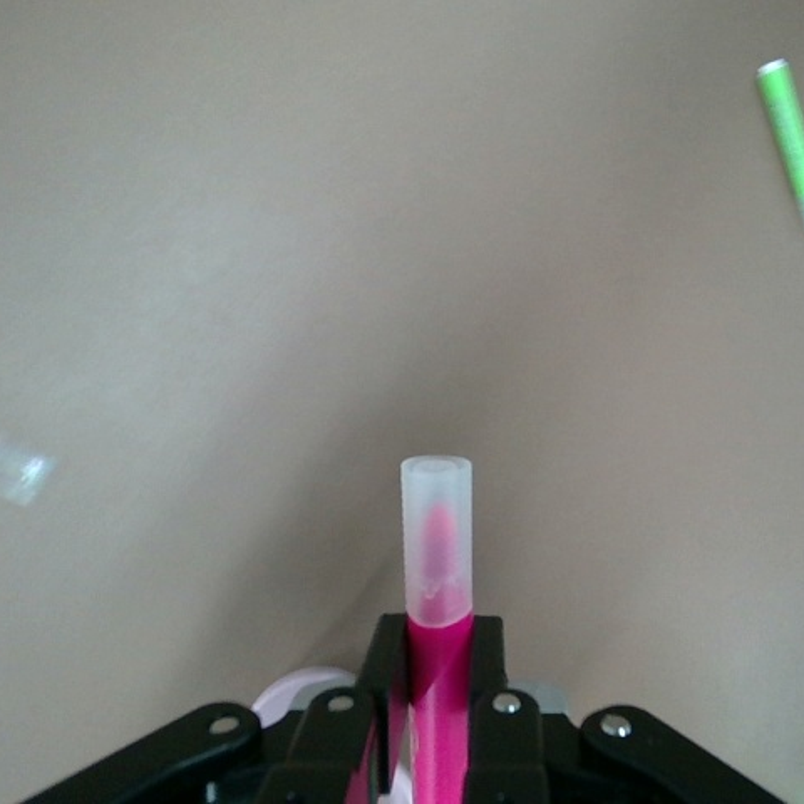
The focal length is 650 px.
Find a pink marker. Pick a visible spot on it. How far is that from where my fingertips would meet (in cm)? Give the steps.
Where the fingertips would meet: pixel (438, 654), depth ~ 16.4 cm
Pink marker: pixel (438, 577), depth ~ 14.4 cm
Forward = object depth - fingertip depth = 14.4 - 16.4 = -2.0 cm
Right of the fingertips ~ 0.1 cm
Down from the fingertips ~ -2.5 cm
Distance = sqrt(forward**2 + right**2 + down**2) = sqrt((-2.0)**2 + 0.1**2 + (-2.5)**2) = 3.2 cm
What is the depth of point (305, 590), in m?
0.385
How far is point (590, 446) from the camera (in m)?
0.442
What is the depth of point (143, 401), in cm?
35.0
